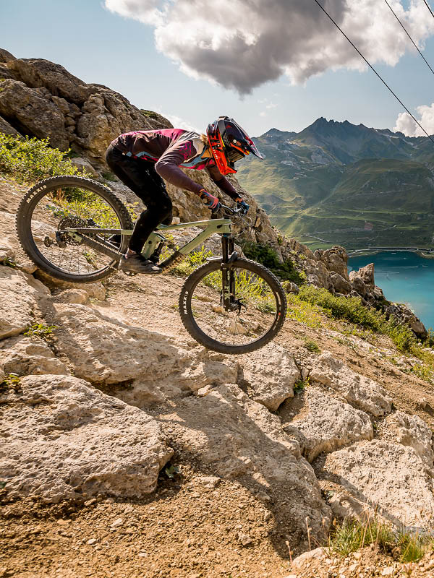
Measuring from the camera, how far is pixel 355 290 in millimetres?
23812

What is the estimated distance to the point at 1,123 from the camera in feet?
45.2

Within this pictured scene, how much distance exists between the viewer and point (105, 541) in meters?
2.22

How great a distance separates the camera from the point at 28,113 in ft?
50.7

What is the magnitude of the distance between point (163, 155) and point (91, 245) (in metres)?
1.96

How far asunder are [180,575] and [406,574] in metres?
1.65

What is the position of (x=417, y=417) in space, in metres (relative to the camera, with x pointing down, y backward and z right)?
(2.48, -5.85, 3.88)

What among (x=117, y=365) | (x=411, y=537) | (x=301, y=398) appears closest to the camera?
(x=411, y=537)

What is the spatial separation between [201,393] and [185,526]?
5.57ft

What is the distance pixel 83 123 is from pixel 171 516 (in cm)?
1949

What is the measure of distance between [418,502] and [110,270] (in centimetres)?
537

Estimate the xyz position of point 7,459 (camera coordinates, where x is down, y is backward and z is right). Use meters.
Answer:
(1.36, -2.42, -1.67)

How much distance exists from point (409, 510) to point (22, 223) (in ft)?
21.8

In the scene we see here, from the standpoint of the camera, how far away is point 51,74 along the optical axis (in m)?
17.4

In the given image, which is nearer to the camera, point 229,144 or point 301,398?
point 229,144

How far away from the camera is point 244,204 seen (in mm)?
4414

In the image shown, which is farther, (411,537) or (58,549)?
(411,537)

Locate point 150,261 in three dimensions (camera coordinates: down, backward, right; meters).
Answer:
(-0.42, -4.55, -1.01)

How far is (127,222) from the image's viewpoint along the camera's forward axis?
4746 millimetres

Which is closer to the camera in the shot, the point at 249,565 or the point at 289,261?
the point at 249,565

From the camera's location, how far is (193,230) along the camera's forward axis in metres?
11.8

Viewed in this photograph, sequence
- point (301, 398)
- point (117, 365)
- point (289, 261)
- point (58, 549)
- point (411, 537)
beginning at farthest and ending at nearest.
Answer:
point (289, 261)
point (301, 398)
point (117, 365)
point (411, 537)
point (58, 549)

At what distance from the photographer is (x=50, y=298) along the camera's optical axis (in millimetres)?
4559
